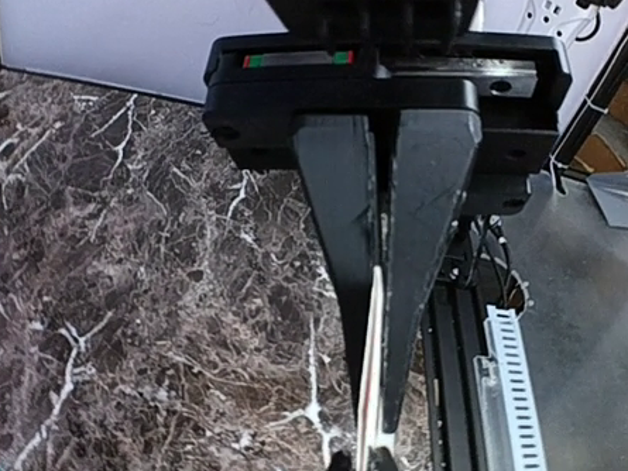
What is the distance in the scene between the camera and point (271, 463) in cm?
37.3

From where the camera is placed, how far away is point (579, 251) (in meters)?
0.654

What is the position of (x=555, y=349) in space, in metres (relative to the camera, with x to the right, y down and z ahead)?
(0.285, 0.139, 0.518)

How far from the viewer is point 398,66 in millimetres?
117

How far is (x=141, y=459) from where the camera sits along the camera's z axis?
0.349m

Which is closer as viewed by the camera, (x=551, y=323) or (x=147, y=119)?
(x=551, y=323)

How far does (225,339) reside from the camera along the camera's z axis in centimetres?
44.3

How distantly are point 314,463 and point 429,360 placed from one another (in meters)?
0.165

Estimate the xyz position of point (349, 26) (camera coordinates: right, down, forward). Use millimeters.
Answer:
(6, -39, 85)

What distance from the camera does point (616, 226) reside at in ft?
2.372

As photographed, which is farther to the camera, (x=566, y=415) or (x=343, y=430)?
(x=566, y=415)

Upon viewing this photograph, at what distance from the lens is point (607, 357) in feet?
1.724

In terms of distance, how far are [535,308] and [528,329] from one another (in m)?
0.040

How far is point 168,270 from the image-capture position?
478mm

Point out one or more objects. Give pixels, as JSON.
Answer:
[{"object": "letter", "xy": [373, 350]}]

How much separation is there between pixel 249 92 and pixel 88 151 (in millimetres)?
521

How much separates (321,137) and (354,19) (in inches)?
1.46

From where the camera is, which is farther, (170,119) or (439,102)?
(170,119)
